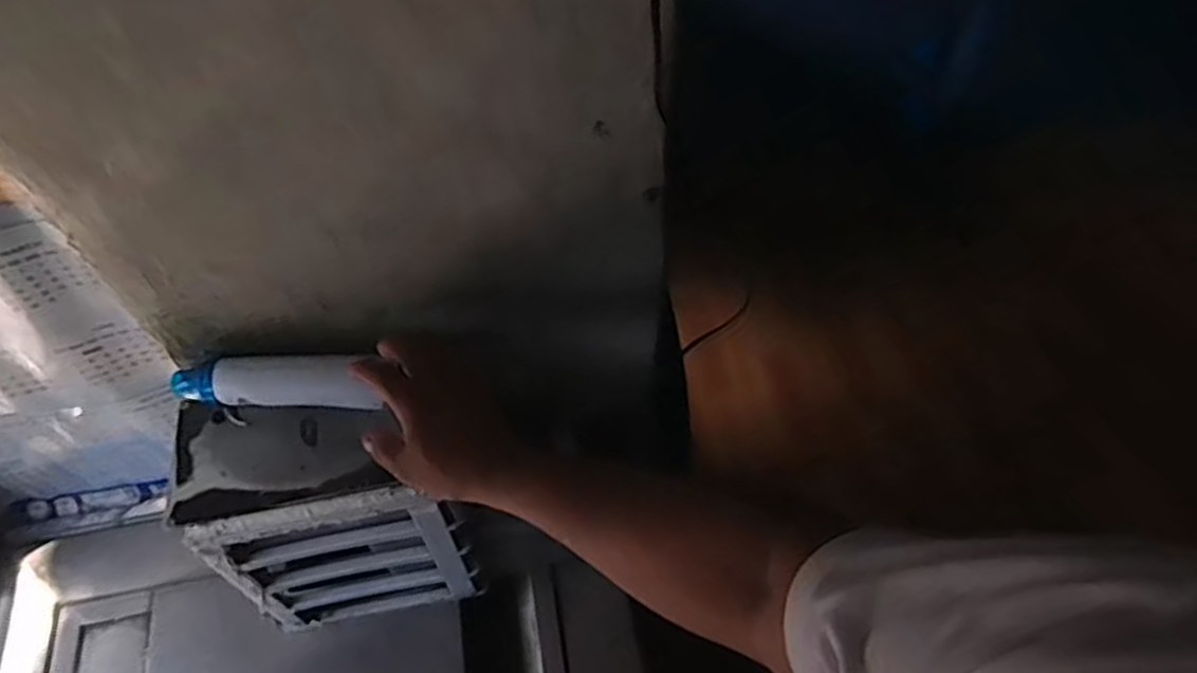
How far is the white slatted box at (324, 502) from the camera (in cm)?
76.1
